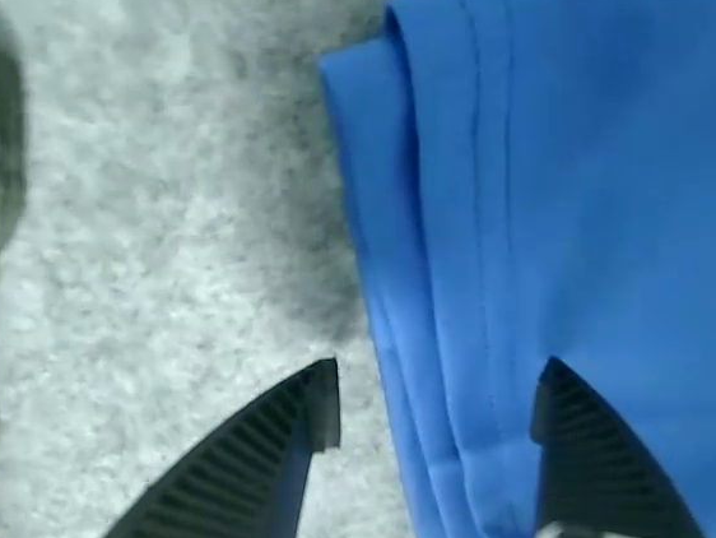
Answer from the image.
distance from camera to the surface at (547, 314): 12.3 centimeters.
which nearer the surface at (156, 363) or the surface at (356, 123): The surface at (356, 123).
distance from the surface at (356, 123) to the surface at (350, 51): 1.2 centimeters.
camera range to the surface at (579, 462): 9.0 centimeters.
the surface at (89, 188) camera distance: 10.9 centimeters.
